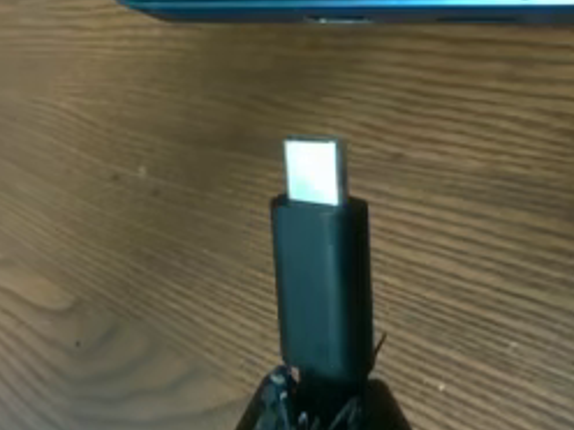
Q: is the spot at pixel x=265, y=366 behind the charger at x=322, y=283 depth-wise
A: yes
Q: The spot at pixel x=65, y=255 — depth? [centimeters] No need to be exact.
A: The camera is 38 centimeters from the spot at pixel x=65, y=255.
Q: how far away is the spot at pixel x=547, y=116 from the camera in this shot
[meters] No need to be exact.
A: Around 0.21 meters.
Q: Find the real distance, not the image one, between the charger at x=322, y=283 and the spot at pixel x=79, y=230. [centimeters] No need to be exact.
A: approx 31 centimeters
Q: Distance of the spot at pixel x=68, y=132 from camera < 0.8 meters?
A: yes
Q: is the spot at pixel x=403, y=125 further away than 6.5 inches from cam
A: yes
